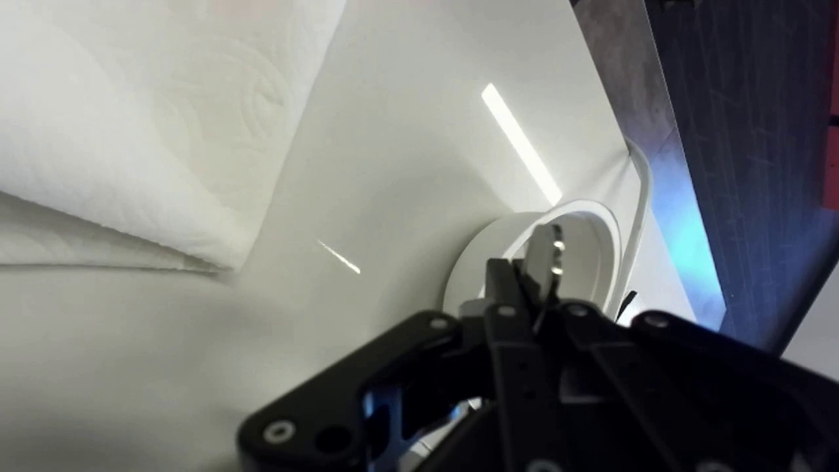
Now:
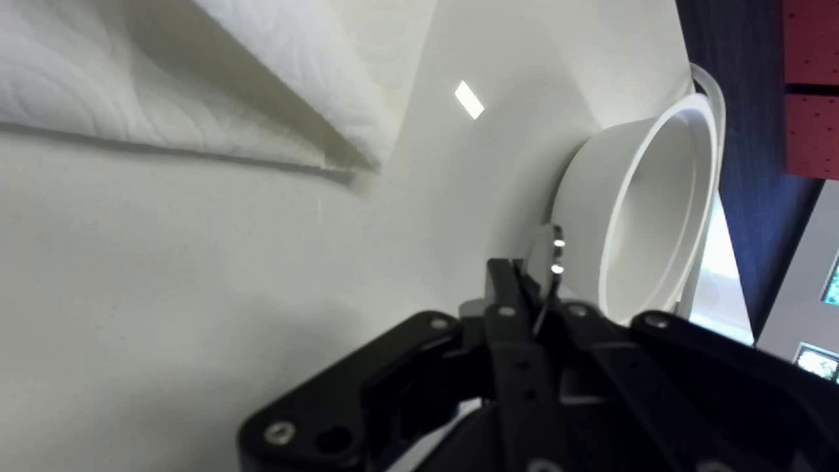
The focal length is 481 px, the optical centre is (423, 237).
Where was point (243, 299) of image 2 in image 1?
[104, 372]
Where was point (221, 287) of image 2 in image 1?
[82, 363]
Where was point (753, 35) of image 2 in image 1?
[798, 62]
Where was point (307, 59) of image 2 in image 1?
[133, 210]
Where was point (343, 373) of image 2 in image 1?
on the gripper
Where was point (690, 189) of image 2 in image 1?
[596, 272]
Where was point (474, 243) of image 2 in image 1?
[357, 316]
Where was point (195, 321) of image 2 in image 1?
[56, 391]
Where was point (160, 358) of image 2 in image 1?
[22, 420]
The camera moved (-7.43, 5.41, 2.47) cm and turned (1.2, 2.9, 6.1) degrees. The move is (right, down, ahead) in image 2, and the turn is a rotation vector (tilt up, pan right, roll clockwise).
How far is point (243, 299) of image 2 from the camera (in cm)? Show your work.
Same point in image 1: (104, 372)
Lens distortion: small
With the camera's turn undone = (104, 372) rotated by (-1.2, -2.9, -6.1) degrees = (83, 424)
Shift in x = 83 − 243 = -160 px
Pixels from centre = 83 − 423 = -340 px
Depth = (focal length × move right − pixels from centre × move ahead) ÷ shift = (481 × (-7.43) − (-340) × 2.47) ÷ (-160) = (-3573.83 − (-839.8)) ÷ (-160) = -2734.03 ÷ (-160) = 17.1 cm
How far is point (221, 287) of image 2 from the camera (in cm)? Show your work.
Same point in image 1: (82, 363)
Lens distortion: small
With the camera's turn undone = (82, 363) rotated by (-1.2, -2.9, -6.1) degrees = (58, 417)
Shift in x = 58 − 221 = -163 px
Pixels from centre = 58 − 423 = -365 px
Depth = (focal length × move right − pixels from centre × move ahead) ÷ shift = (481 × (-7.43) − (-365) × 2.47) ÷ (-163) = (-3573.83 − (-901.55)) ÷ (-163) = -2672.28 ÷ (-163) = 16.4 cm
